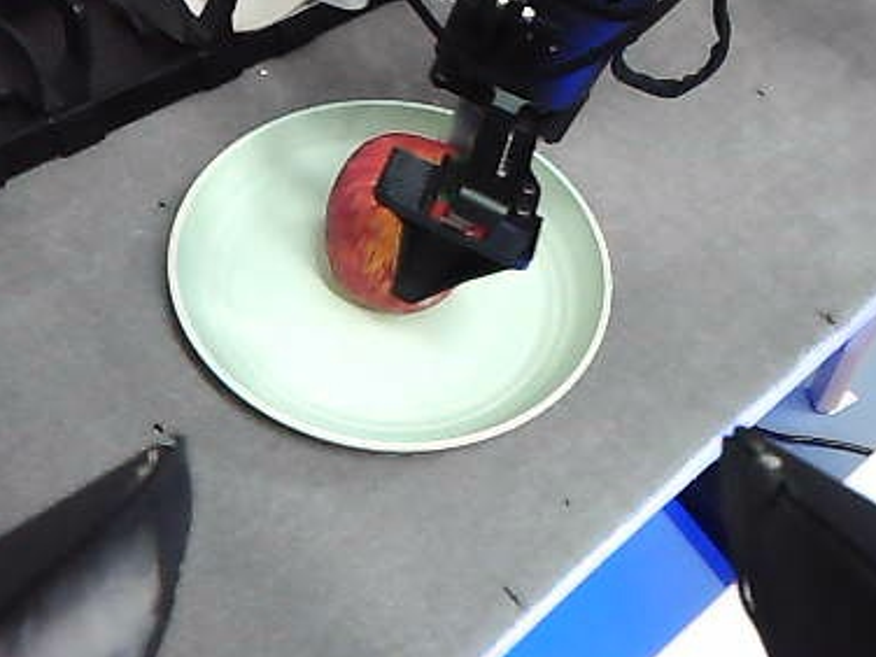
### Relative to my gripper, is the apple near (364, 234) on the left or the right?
Left.

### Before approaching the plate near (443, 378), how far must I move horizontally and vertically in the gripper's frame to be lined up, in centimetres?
0.6 centimetres to the left and 14.3 centimetres down.

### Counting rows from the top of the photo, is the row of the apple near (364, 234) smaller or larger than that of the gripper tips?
Smaller.

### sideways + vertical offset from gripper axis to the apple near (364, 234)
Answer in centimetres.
3.9 centimetres to the left and 7.6 centimetres down.

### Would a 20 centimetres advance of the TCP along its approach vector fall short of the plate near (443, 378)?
Yes.

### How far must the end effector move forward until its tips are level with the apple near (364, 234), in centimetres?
About 30.2 centimetres.

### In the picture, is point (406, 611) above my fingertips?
No.

